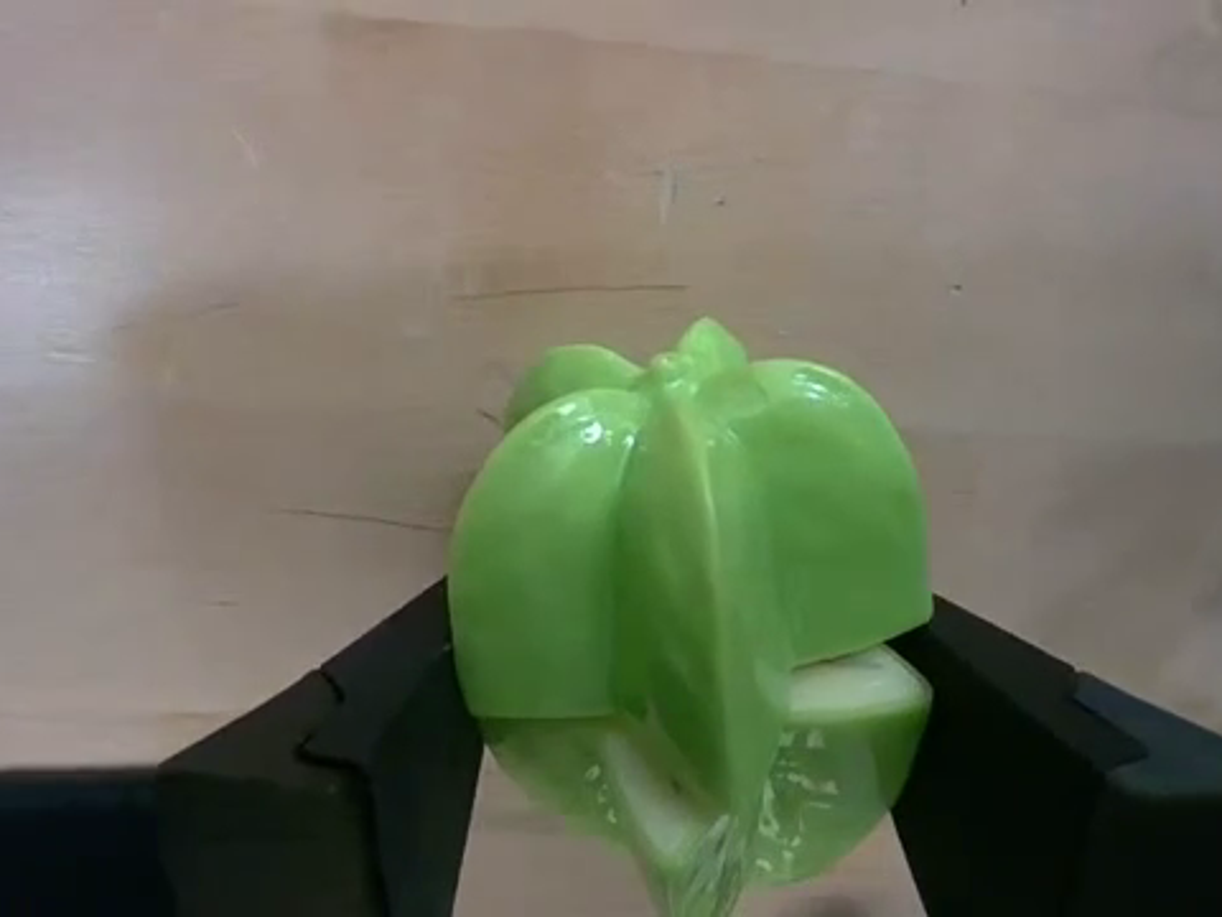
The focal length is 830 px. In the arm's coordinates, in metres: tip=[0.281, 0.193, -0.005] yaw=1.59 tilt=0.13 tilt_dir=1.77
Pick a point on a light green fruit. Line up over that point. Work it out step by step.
Light green fruit: at (688, 612)
Going straight down, the gripper lands at: (687, 610)
Error right in the image ≈ -0.007 m
Error up in the image ≈ 0.017 m
Image right, in the arm's axes = (cos(yaw), sin(yaw)) = (cos(1.59), sin(1.59)) = (-0.019, 1.000)
Image up, in the arm's axes = (-sin(yaw), cos(yaw)) = (-1.000, -0.019)
Move = error right × image right + error up × image up = -0.007 × (-0.019, 1.000) + 0.017 × (-1.000, -0.019) = (-0.017, -0.007) m
Goal = tip + move = (0.281, 0.193) + (-0.017, -0.007) = (0.264, 0.186) m
Distance to move = √((-0.017)² + (-0.007)²) = 0.018 m
Lined up before moving (within 0.02 m)? 0.018 < 0.02, so yes
